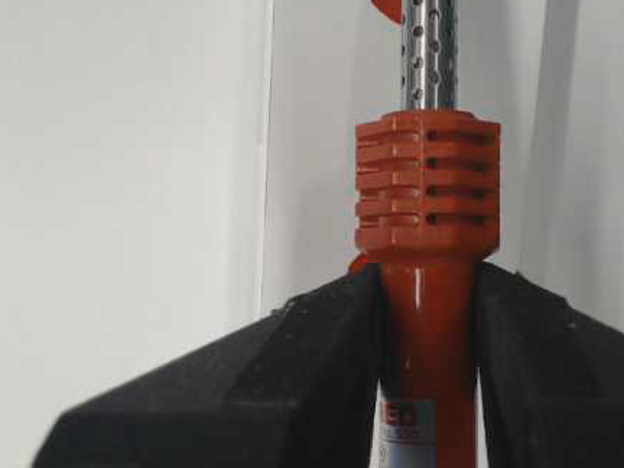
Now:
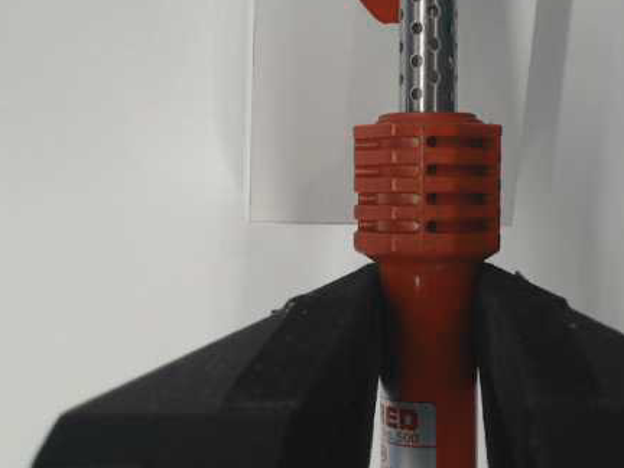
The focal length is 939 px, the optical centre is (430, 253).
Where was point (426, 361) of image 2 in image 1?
moved
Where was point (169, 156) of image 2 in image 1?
hidden
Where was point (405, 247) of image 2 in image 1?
moved
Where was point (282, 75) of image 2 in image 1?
hidden
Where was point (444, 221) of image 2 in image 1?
moved
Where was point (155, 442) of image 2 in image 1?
on the gripper
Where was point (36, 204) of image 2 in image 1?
out of view
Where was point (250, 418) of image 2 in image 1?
on the gripper
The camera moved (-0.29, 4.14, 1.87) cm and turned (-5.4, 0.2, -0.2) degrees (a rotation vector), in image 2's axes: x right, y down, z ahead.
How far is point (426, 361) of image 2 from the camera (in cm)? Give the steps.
In image 1: it moved, so can't triangulate
Depth by eye ≈ 15.2 cm
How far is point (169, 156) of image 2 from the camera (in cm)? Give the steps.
In image 1: hidden, so can't triangulate
Depth by eye ≈ 19.9 cm
